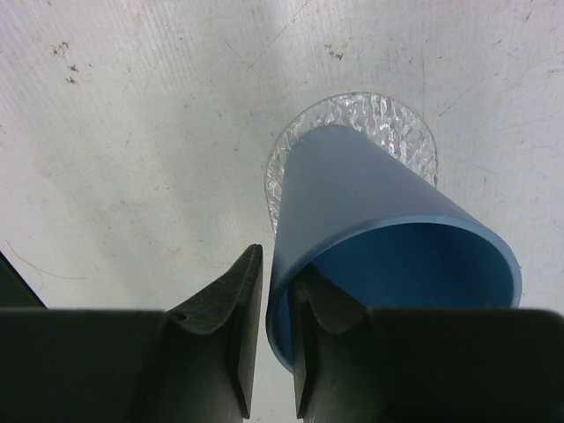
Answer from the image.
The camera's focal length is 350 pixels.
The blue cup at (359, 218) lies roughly 6 cm from the fingertips.
